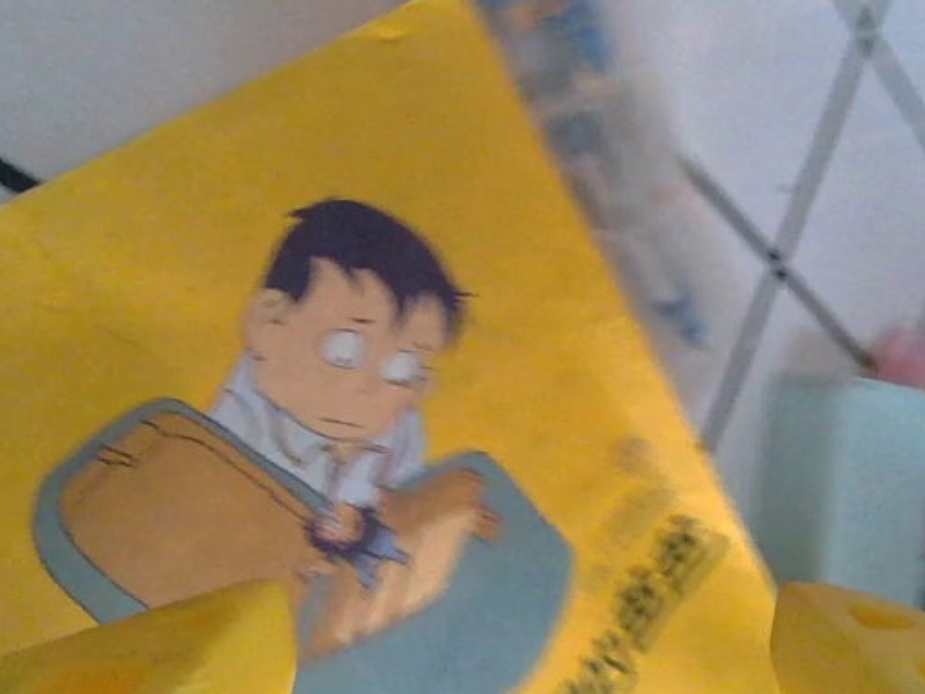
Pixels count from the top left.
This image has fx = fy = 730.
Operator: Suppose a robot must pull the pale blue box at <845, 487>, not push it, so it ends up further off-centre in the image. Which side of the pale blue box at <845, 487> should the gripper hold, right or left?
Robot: right
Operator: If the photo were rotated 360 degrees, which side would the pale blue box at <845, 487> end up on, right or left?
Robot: right
